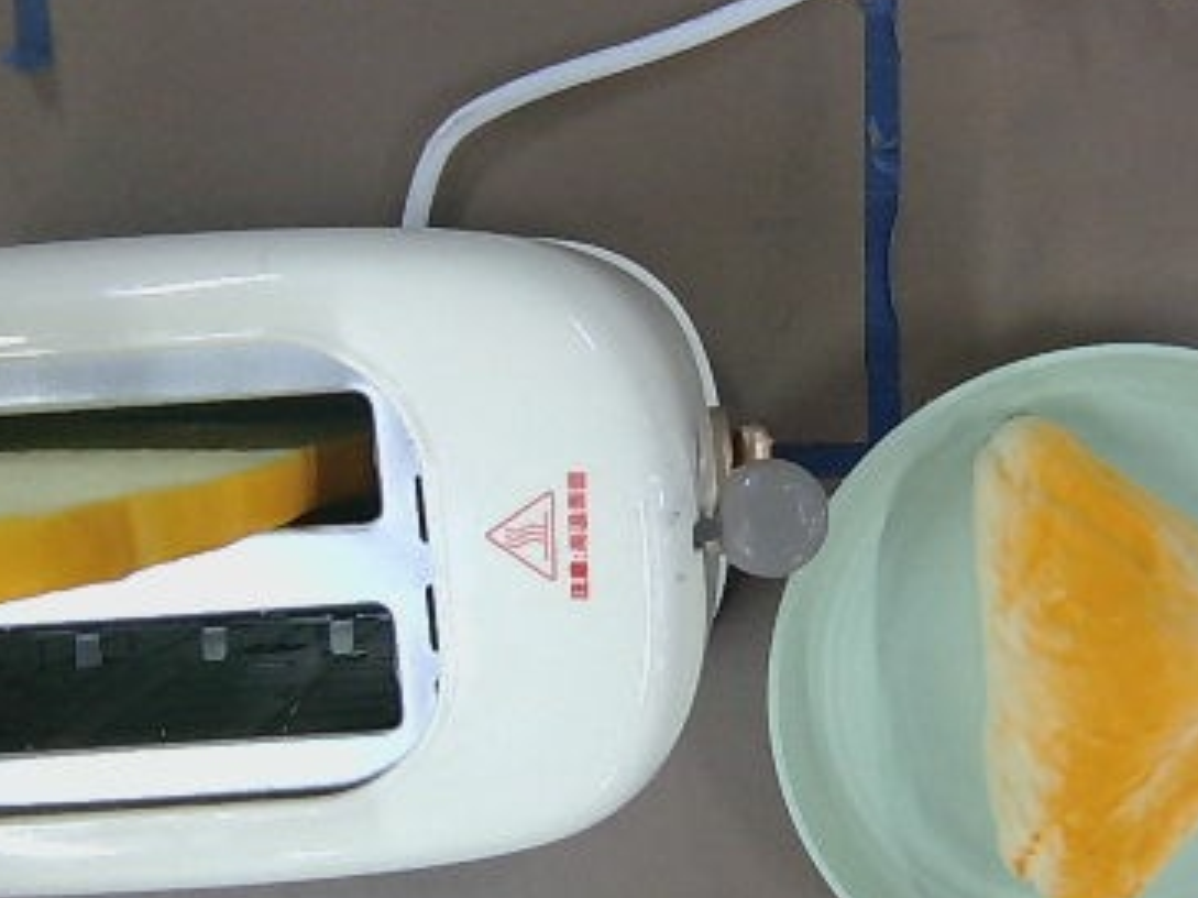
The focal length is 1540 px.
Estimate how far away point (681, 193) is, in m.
0.435
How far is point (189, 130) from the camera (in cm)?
43.6
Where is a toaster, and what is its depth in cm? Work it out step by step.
Position in the image: (433, 671)
Edges: (196, 237), (220, 883)
Size in the image = √((220 − 196)² + (883 − 237)²) = 646 px
Real size ≈ 12.6 cm
Distance = focal length × real size / size in the image = 1540 × 12.6 / 646 = 30.0 cm
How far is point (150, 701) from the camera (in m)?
0.331
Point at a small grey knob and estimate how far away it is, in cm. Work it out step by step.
Position in the image: (770, 513)
Edges: (772, 460), (772, 576)
Size in the image = 576 − 460 = 116 px
Real size ≈ 2.3 cm
Distance = focal length × real size / size in the image = 1540 × 2.3 / 116 = 30.5 cm
